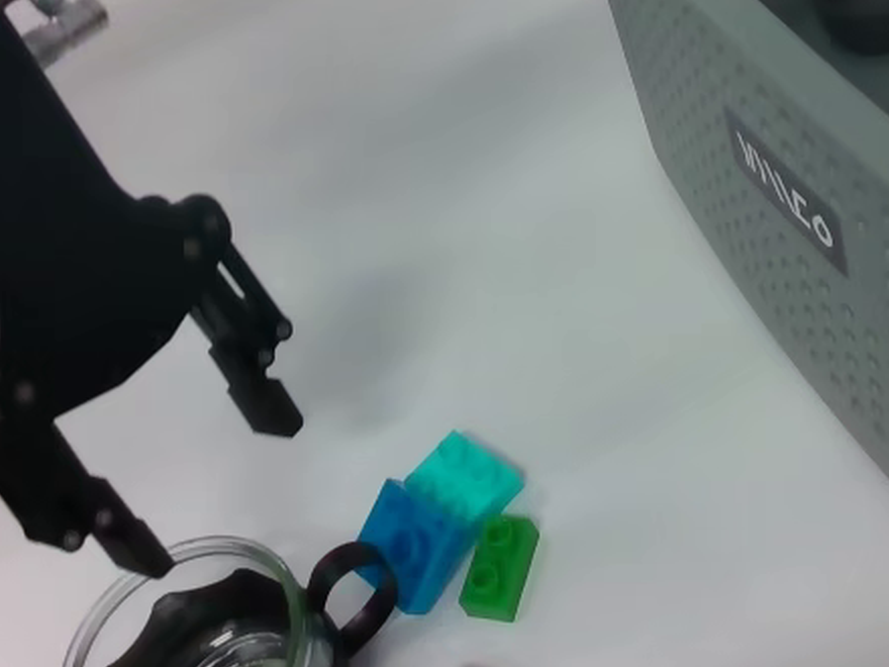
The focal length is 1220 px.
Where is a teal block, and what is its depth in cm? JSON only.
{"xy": [459, 475], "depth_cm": 39.9}
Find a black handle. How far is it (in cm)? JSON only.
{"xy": [352, 556], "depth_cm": 36.1}
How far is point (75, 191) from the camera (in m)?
0.290
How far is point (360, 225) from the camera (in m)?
0.506
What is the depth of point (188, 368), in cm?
48.3
